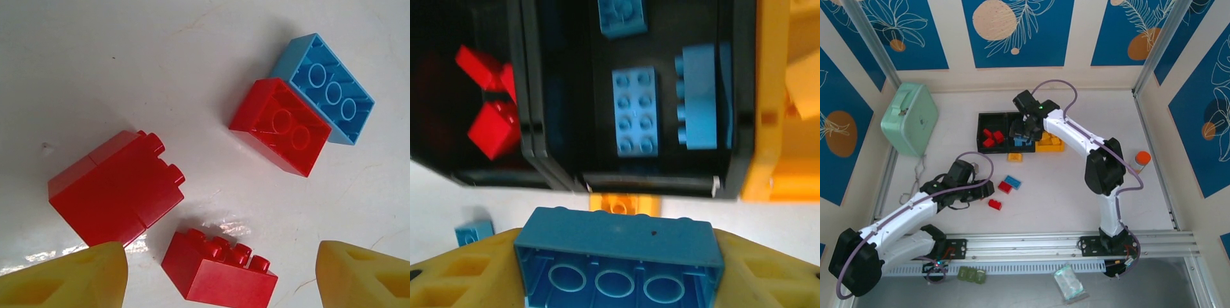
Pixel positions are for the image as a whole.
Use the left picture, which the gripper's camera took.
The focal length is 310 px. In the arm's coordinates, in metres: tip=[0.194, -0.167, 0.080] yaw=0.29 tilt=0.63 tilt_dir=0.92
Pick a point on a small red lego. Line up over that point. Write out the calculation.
Small red lego: at (219, 271)
Spot straight below the gripper: (150, 204)
Error right in the image ≈ 0.019 m
Error up in the image ≈ -0.026 m
Image right, in the arm's axes = (cos(yaw), sin(yaw)) = (cos(0.29), sin(0.29)) = (0.958, 0.286)
Image up, in the arm's axes = (-sin(yaw), cos(yaw)) = (-0.286, 0.958)
Move = error right × image right + error up × image up = 0.019 × (0.958, 0.286) + (-0.026) × (-0.286, 0.958) = (0.026, -0.019) m
Goal = tip + move = (0.194, -0.167) + (0.026, -0.019) = (0.220, -0.186) m
Distance to move = √(0.026² + (-0.019)²) = 0.032 m
Lined up to begin with (within 0.02 m)? 0.032 ≥ 0.02, so no
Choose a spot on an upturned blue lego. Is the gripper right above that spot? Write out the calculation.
Upturned blue lego: at (323, 88)
Spot straight below the gripper: (150, 204)
Error right in the image ≈ 0.092 m
Error up in the image ≈ 0.057 m
Image right, in the arm's axes = (cos(yaw), sin(yaw)) = (cos(0.29), sin(0.29)) = (0.958, 0.286)
Image up, in the arm's axes = (-sin(yaw), cos(yaw)) = (-0.286, 0.958)
Move = error right × image right + error up × image up = 0.092 × (0.958, 0.286) + 0.057 × (-0.286, 0.958) = (0.072, 0.081) m
Goal = tip + move = (0.194, -0.167) + (0.072, 0.081) = (0.266, -0.086) m
Distance to move = √(0.072² + 0.081²) = 0.108 m
Lined up (within 0.02 m)? 0.108 ≥ 0.02, so no
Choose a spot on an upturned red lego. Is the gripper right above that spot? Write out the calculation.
Upturned red lego: at (280, 124)
Spot straight below the gripper: (150, 204)
Error right in the image ≈ 0.061 m
Error up in the image ≈ 0.038 m
Image right, in the arm's axes = (cos(yaw), sin(yaw)) = (cos(0.29), sin(0.29)) = (0.958, 0.286)
Image up, in the arm's axes = (-sin(yaw), cos(yaw)) = (-0.286, 0.958)
Move = error right × image right + error up × image up = 0.061 × (0.958, 0.286) + 0.038 × (-0.286, 0.958) = (0.048, 0.054) m
Goal = tip + move = (0.194, -0.167) + (0.048, 0.054) = (0.242, -0.113) m
Distance to move = √(0.048² + 0.054²) = 0.072 m
Lined up (within 0.02 m)? 0.072 ≥ 0.02, so no
